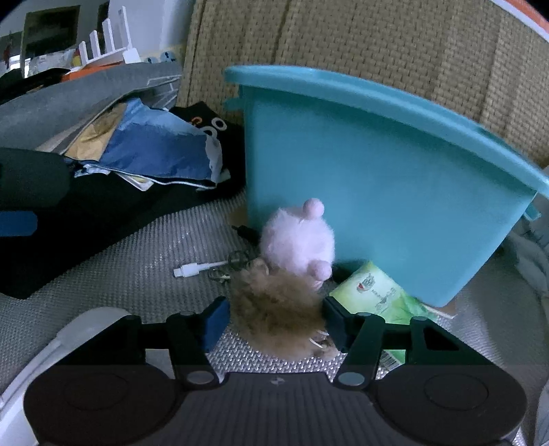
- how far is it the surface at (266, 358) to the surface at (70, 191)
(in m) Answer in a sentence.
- A string stretched from the surface at (266, 358) to the surface at (70, 191) would measure 0.259 meters.
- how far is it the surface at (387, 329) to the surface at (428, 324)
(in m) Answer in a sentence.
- A string stretched from the surface at (387, 329) to the surface at (428, 324) would measure 0.016 meters.
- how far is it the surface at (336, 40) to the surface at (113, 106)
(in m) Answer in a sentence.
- A string stretched from the surface at (336, 40) to the surface at (113, 106) would measure 0.330 meters.
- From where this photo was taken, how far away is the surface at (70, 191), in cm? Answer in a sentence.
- From the viewpoint of this photo, the surface at (70, 191) is 20.8 centimeters away.
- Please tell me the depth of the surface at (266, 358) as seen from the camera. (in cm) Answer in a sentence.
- Measured from the camera, the surface at (266, 358) is 15.5 centimeters away.
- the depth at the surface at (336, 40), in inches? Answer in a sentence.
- Looking through the camera, the surface at (336, 40) is about 11.3 inches away.
